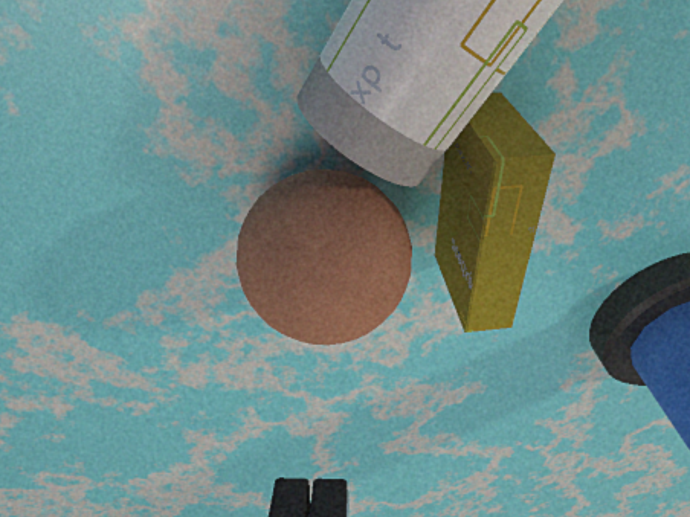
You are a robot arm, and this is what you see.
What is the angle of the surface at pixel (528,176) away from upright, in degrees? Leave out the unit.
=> 90
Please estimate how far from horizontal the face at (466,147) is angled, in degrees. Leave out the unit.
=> 90
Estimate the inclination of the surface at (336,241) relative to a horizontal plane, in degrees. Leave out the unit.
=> 49
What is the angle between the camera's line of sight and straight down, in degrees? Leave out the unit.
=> 38
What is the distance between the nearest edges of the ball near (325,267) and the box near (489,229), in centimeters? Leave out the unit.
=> 2.0
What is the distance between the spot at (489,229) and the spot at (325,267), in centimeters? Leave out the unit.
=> 5.7
